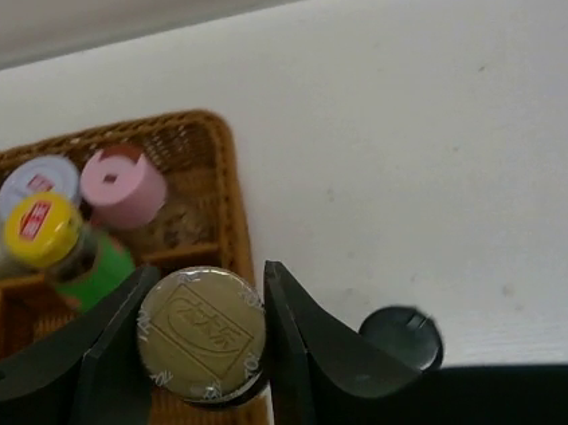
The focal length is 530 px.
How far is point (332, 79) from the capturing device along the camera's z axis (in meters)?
0.49

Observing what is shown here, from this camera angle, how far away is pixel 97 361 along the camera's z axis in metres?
0.08

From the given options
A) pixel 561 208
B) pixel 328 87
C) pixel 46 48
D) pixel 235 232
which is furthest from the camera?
pixel 46 48

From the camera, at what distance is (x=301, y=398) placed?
3.04 inches

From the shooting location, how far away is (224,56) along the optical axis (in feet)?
1.75

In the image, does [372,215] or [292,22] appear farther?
[292,22]

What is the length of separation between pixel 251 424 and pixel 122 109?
0.35 m

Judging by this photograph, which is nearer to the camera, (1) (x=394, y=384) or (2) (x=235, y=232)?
(1) (x=394, y=384)

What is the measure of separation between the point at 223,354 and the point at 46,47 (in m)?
0.60

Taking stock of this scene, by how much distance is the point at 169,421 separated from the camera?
1.159 ft

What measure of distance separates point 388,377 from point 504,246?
1.146ft

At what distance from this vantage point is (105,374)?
8.4 centimetres

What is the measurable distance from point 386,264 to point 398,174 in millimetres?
79

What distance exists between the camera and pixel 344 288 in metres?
0.39

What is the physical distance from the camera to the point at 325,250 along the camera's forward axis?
0.41 meters

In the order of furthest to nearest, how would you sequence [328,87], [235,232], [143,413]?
[328,87] → [235,232] → [143,413]

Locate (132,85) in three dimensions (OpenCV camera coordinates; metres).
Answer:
(-0.158, -0.133, 0.537)

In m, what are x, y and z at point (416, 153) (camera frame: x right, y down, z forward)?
(0.107, -0.048, 0.441)

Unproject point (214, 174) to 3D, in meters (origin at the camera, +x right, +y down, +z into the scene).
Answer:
(-0.060, -0.032, 0.446)

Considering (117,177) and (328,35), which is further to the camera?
(328,35)

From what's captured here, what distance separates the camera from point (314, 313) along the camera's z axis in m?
0.10

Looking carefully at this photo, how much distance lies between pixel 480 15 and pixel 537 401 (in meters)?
0.54

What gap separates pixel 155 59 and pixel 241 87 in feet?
0.37
